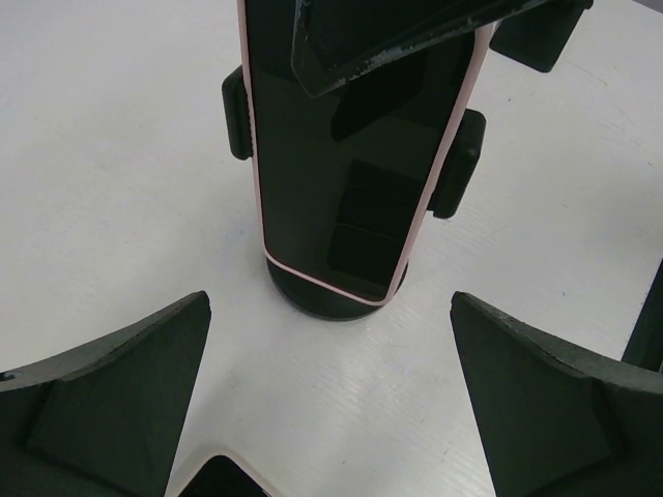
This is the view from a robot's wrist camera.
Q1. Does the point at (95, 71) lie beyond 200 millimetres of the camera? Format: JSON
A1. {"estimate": true}

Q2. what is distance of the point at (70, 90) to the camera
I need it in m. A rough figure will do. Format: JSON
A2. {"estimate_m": 0.38}

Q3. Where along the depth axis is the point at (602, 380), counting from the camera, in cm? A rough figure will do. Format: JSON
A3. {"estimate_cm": 7}

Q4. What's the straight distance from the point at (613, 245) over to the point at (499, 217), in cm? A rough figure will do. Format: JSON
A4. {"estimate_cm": 10}

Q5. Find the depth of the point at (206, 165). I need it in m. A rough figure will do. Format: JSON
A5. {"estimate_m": 0.36}

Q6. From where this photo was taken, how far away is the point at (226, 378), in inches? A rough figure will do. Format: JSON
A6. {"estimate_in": 11}

